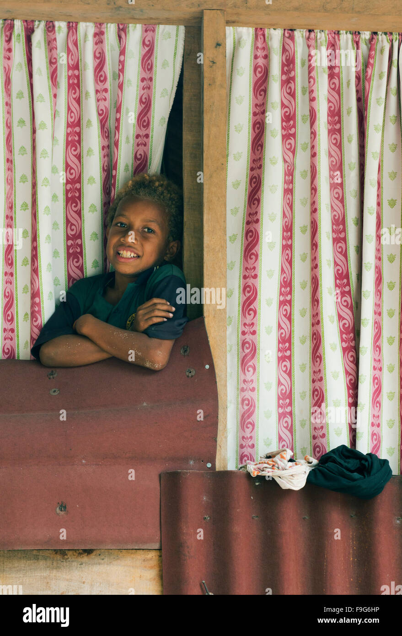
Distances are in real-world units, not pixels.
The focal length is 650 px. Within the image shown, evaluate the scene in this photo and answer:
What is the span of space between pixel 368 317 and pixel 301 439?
2.00ft

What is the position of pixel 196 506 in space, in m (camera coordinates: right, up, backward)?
(-0.02, -0.73, -2.50)

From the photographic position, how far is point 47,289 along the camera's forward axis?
9.27 feet

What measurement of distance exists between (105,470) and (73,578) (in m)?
0.43

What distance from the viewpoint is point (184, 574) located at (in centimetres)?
246

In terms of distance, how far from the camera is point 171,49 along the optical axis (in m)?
2.96

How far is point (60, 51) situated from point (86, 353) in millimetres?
1402

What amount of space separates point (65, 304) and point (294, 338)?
1033mm

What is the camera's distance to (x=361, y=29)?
118 inches

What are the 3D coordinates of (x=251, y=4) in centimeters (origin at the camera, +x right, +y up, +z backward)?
(22, 137, -285)

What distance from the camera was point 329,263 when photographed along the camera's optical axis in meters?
2.89

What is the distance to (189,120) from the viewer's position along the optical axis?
2.97m

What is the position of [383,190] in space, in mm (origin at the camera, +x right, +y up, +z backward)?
(836, 586, -2975)

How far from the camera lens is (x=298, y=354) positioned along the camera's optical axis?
2914 millimetres

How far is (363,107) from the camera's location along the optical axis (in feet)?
9.85

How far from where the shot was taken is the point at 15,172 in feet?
9.64

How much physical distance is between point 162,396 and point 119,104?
1.34 metres

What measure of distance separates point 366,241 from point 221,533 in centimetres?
139
